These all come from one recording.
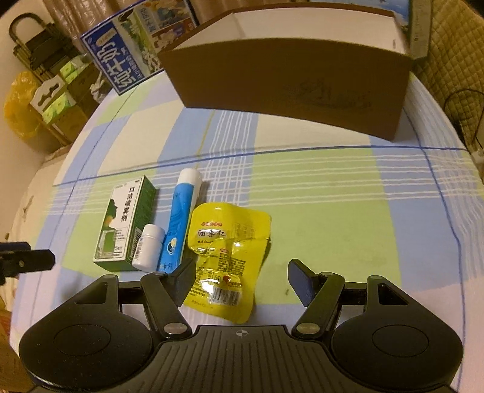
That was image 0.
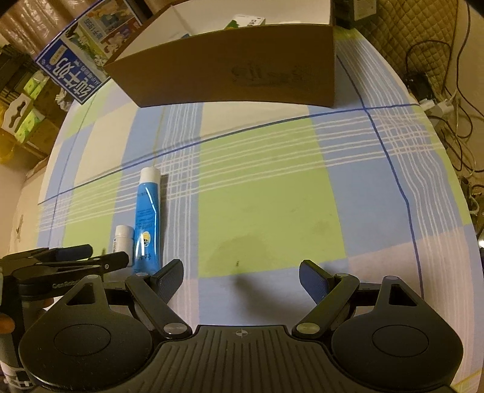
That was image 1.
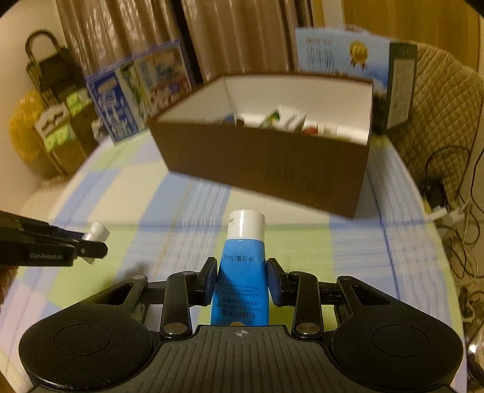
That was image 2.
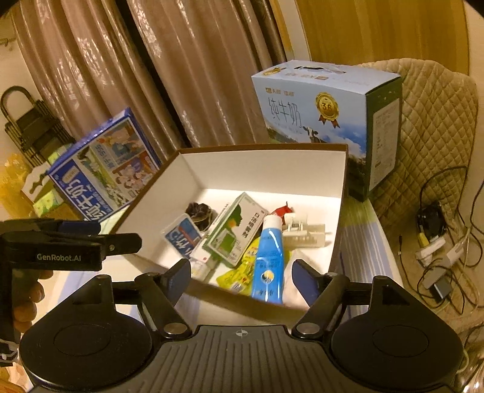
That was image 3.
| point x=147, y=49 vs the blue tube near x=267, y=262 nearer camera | The blue tube near x=267, y=262. |
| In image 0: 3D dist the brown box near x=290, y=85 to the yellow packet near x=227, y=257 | 20.8 centimetres. |
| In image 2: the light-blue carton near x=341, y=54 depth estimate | 35.4 centimetres. |
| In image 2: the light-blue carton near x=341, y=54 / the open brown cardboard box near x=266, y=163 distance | 32.4 centimetres. |
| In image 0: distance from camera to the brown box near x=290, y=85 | 23.8 centimetres. |
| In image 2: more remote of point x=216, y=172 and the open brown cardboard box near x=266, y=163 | Point x=216, y=172. |
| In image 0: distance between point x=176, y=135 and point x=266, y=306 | 28.3 centimetres. |
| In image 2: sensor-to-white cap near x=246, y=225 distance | 14.5 centimetres. |
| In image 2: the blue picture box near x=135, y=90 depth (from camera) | 50.9 centimetres. |
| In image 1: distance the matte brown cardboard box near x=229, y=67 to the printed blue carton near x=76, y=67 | 49.8 centimetres. |
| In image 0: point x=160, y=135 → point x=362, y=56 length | 31.9 centimetres. |
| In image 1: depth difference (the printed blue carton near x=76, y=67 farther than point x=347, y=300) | 31.4 centimetres. |
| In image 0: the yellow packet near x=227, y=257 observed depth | 19.9 centimetres. |
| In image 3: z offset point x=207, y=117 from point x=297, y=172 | 106.5 centimetres. |
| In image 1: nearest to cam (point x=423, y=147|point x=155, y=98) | Point x=423, y=147. |
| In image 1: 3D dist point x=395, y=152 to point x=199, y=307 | 27.4 centimetres. |
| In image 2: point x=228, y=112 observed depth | 53.5 centimetres. |
